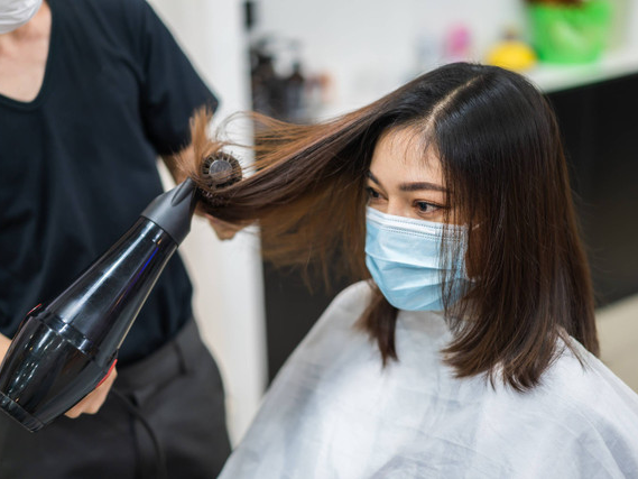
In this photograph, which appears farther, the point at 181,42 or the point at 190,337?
the point at 181,42

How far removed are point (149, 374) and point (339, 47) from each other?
72.8 inches

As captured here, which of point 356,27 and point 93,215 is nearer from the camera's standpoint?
point 93,215

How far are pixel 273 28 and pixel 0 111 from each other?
1.70 metres

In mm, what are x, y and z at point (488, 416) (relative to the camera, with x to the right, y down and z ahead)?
(226, 237, 1067)

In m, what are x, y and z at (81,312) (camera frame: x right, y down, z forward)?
(-0.28, 0.08, 0.94)

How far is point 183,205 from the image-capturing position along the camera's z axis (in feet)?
3.42

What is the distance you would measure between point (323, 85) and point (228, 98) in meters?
0.61

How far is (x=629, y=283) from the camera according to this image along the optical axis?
11.2ft

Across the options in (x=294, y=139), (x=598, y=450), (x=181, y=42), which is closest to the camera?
(x=598, y=450)

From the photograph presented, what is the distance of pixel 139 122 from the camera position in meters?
1.31

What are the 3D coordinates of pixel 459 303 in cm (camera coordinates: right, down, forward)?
(19, 9, 109)

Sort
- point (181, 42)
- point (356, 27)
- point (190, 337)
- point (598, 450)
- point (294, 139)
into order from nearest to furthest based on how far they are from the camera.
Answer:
point (598, 450)
point (294, 139)
point (190, 337)
point (181, 42)
point (356, 27)

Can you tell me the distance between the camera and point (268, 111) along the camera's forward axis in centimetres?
251

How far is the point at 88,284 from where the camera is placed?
3.12ft

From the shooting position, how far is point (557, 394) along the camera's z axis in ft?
3.35

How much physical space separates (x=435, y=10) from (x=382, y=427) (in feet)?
7.47

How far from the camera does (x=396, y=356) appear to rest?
4.09 ft

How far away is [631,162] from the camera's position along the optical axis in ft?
10.6

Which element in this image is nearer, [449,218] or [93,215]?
[449,218]

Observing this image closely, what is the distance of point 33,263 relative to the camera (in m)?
1.18

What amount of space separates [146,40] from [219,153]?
312mm

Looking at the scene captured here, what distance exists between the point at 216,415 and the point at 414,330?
0.42 m
